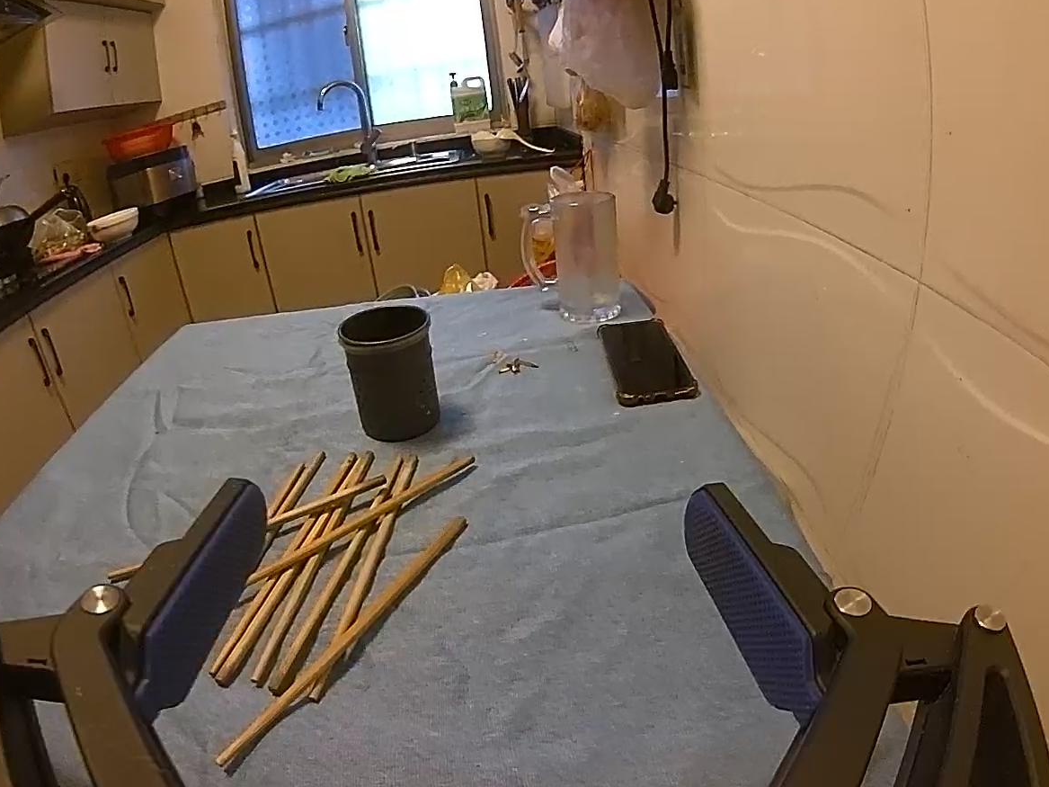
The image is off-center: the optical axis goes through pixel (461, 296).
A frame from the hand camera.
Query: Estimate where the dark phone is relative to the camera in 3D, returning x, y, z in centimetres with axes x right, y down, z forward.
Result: (17.4, 4.4, 52.4)
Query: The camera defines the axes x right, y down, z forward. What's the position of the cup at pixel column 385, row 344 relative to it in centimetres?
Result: (-7.1, 1.3, 44.4)
